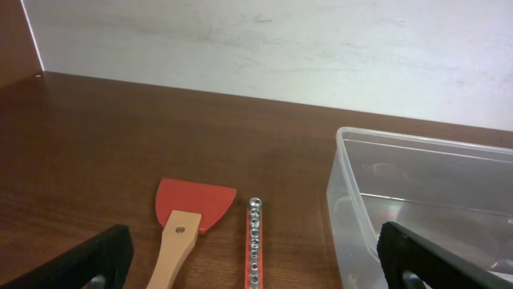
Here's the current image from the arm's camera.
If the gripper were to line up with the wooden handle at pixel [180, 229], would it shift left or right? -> Left.
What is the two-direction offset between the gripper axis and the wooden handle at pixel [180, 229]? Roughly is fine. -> 8 centimeters to the left, 13 centimeters down.
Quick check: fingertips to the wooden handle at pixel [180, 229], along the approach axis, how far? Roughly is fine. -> ~14 centimeters.
